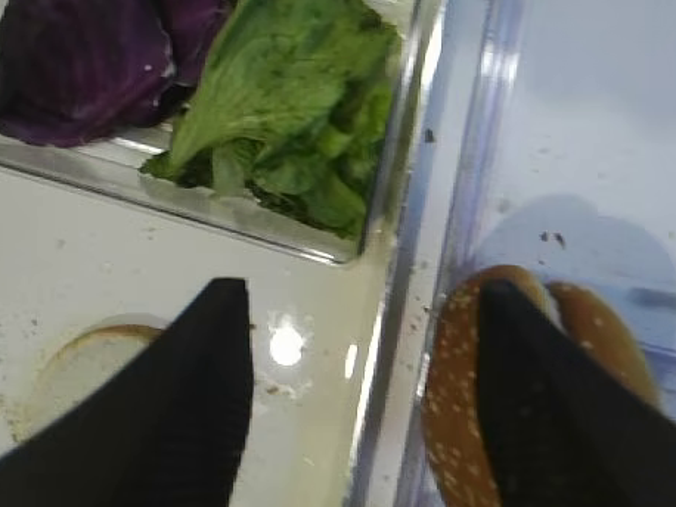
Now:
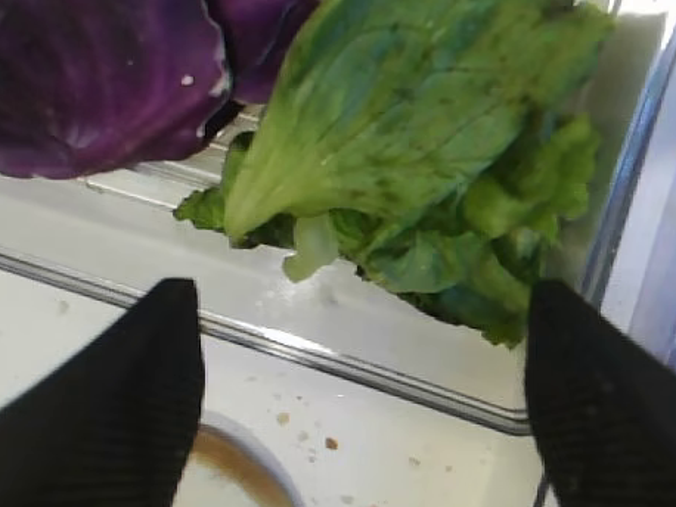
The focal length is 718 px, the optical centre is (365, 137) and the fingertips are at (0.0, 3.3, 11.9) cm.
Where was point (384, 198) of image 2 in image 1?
[264, 131]
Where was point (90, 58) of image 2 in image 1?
[91, 55]
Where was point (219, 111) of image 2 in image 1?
[167, 89]
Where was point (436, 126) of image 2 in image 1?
[296, 91]
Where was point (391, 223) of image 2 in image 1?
[268, 145]
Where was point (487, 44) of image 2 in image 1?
[328, 45]
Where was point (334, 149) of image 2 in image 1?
[236, 106]
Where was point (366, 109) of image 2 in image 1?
[255, 83]
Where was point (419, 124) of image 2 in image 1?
[286, 90]
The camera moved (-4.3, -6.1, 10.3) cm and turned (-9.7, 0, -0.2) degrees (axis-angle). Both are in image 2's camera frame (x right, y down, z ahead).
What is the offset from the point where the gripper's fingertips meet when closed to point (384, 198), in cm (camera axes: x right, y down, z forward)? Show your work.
Same point in image 1: (264, 131)
Lens distortion: small
Corrected for the turn = (264, 131) rotated by (9.7, 0, 0.2) degrees = (263, 8)
Disparity in y = 8 - 198 = -190 px
Pixels from centre = 8 - 137 = -129 px
Depth = (focal length * move down - pixels from centre * move ahead) / disparity = (718 * (-6.1) - (-129) * 10.3) / (-190) = (-4379.8 - (-1328.7)) / (-190) = -3051.1 / (-190) = 16.1 cm
Right of the camera = (x - centre x) * depth / focal length = (384 - 365) * 16.1 / 718 = 0.4 cm
Down from the camera = (y - centre y) * depth / focal length = (198 - 137) * 16.1 / 718 = 1.4 cm
From the fingertips = (right, down, depth) - fingertips = (0.4, 1.4, 16.1) - (0.0, 3.3, 11.9) = (0.4, -1.9, 4.2) cm
Would closing now pinch that exact spot? no
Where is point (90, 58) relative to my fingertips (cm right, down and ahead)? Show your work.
Same point in image 1: (91, 55)
Lens distortion: small
Corrected for the turn = (91, 55) rotated by (9.7, 0, 0.2) degrees = (82, -73)
Disparity in y = -73 - 58 = -131 px
Pixels from centre = -73 - 137 = -210 px
Depth = (focal length * move down - pixels from centre * move ahead) / disparity = (718 * (-6.1) - (-210) * 10.3) / (-131) = (-4379.8 - (-2163)) / (-131) = -2216.8 / (-131) = 16.9 cm
Right of the camera = (x - centre x) * depth / focal length = (90 - 365) * 16.9 / 718 = -6.5 cm
Down from the camera = (y - centre y) * depth / focal length = (58 - 137) * 16.9 / 718 = -1.9 cm
From the fingertips = (right, down, depth) - fingertips = (-6.5, -1.9, 16.9) - (0.0, 3.3, 11.9) = (-6.5, -5.2, 5.0) cm
Would closing now pinch that exact spot? no
